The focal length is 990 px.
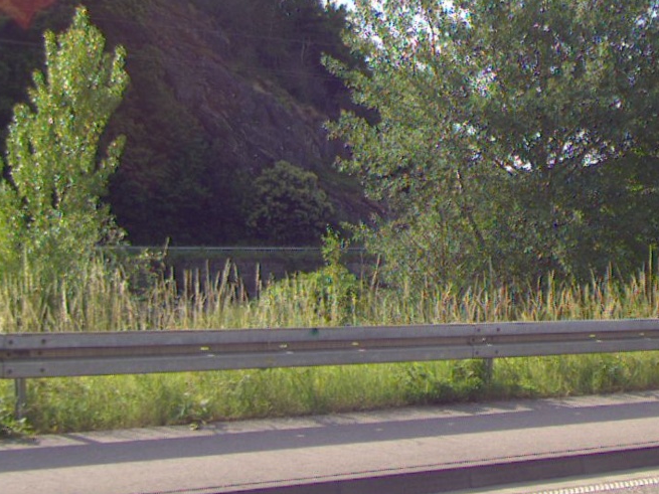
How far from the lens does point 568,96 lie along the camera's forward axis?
1065 inches

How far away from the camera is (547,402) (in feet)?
26.5

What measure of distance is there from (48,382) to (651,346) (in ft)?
19.6

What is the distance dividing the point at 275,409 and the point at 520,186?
68.8 feet

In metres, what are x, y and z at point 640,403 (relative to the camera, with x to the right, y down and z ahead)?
(2.63, 1.27, 8.25)

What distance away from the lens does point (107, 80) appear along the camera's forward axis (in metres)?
26.3

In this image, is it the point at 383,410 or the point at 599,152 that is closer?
the point at 383,410

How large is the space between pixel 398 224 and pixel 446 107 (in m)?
3.67

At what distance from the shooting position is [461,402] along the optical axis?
791 cm

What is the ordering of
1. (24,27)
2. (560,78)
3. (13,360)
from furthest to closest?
(24,27) > (560,78) > (13,360)

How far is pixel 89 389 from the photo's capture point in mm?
7462

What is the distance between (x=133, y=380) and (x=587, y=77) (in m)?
19.5

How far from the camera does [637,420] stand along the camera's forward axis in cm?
769

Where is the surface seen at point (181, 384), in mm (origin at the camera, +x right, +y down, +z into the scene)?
(-1111, 1005, 7562)

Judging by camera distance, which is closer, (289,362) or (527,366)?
(289,362)

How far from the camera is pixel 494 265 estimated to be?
3046cm

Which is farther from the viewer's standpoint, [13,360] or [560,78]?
[560,78]

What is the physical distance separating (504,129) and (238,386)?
24362 millimetres

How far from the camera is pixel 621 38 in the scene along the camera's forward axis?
2539cm

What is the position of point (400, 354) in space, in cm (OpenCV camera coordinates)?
(62, 89, 850)

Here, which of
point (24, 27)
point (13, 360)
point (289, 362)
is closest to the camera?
point (13, 360)

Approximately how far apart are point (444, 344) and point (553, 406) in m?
1.28

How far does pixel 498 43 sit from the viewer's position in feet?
89.5
